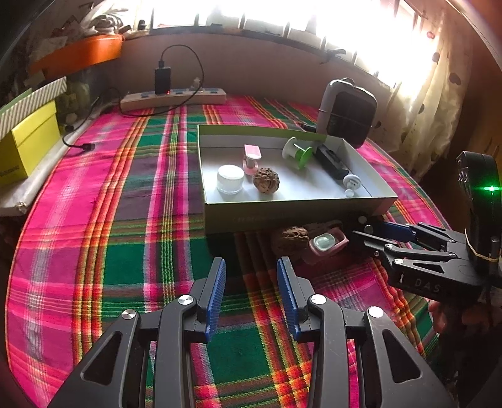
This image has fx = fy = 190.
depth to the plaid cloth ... 0.137 m.
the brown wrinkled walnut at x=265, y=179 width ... 0.027 m.
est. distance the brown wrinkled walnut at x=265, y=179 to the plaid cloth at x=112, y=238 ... 0.155 m.
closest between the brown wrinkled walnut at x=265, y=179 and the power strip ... The brown wrinkled walnut.
